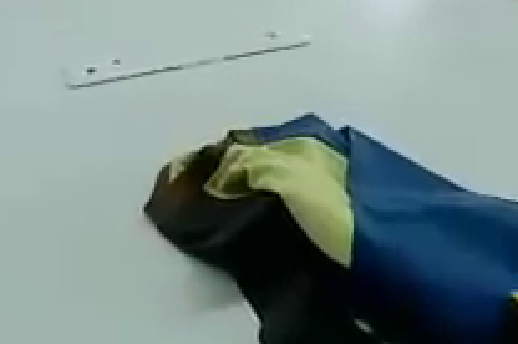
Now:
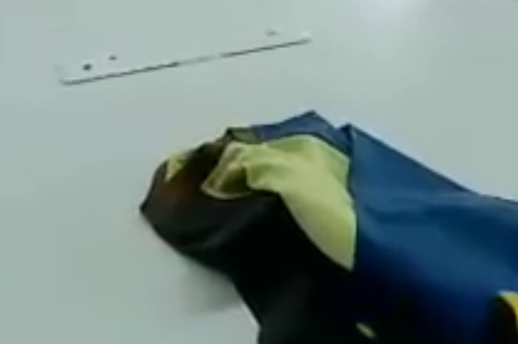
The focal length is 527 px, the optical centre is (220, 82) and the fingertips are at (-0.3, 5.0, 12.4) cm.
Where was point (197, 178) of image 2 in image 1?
[200, 179]
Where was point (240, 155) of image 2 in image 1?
[241, 157]
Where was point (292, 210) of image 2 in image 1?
[292, 210]
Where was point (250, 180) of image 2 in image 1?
[250, 181]
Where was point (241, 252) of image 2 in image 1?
[242, 250]
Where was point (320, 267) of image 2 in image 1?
[319, 266]
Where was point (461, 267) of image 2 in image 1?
[457, 265]
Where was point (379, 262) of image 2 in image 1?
[377, 261]
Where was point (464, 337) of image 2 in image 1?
[458, 332]
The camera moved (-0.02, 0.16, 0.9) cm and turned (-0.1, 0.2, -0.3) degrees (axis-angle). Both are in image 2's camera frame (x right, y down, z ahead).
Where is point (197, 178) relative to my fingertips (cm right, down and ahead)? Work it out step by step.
Same point in image 1: (200, 179)
Lens distortion: small
Corrected for the turn = (200, 179) rotated by (0.1, -0.2, 0.3) degrees = (198, 178)
Disparity in x = 198 − 197 = 1 px, too small to triangulate
Depth ≈ 35.7 cm
Right of the camera = (x − centre x) × depth / focal length = (197 − 220) × 35.7 / 527 = -1.6 cm
Down from the camera = (y − centre y) × depth / focal length = (178 − 82) × 35.7 / 527 = 6.5 cm
Offset = (right, down, depth) − fingertips = (-1.6, 6.5, 35.7) − (-0.3, 5.0, 12.4) = (-1.3, 1.5, 23.3) cm
Would the fingertips close on that exact spot? no
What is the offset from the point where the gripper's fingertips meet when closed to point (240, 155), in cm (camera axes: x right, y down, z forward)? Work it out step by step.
Same point in image 1: (241, 157)
Lens distortion: small
Corrected for the turn = (241, 157) rotated by (0.1, -0.2, 0.3) degrees = (239, 156)
Disparity in x = 239 − 240 = -1 px, too small to triangulate
Depth ≈ 35.2 cm
Right of the camera = (x − centre x) × depth / focal length = (240 − 220) × 35.2 / 527 = 1.3 cm
Down from the camera = (y − centre y) × depth / focal length = (155 − 82) × 35.2 / 527 = 4.9 cm
Offset = (right, down, depth) − fingertips = (1.3, 4.9, 35.2) − (-0.3, 5.0, 12.4) = (1.6, -0.1, 22.8) cm
Would the fingertips close on that exact spot? no
